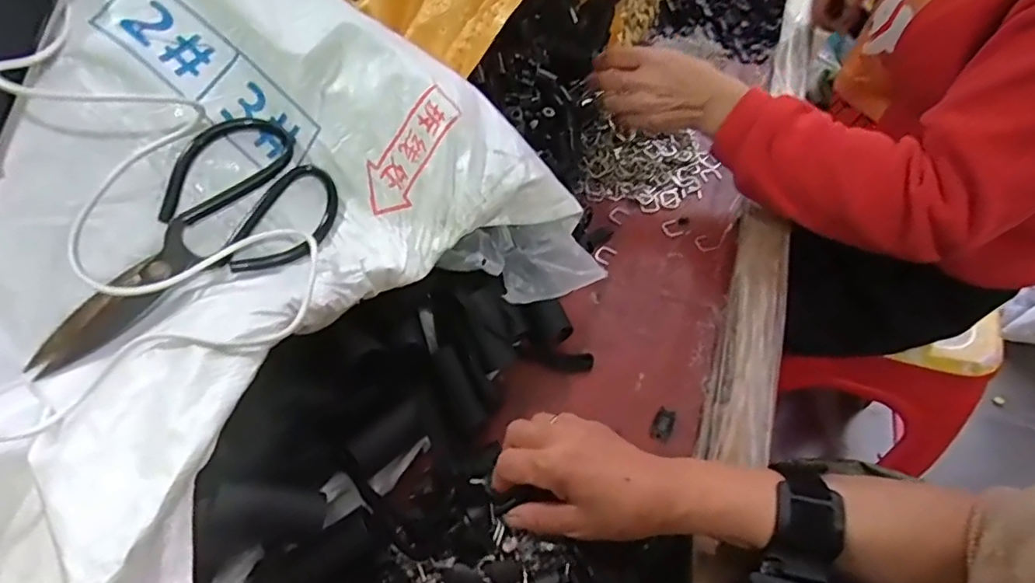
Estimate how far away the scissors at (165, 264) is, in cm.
37.1
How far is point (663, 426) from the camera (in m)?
0.44
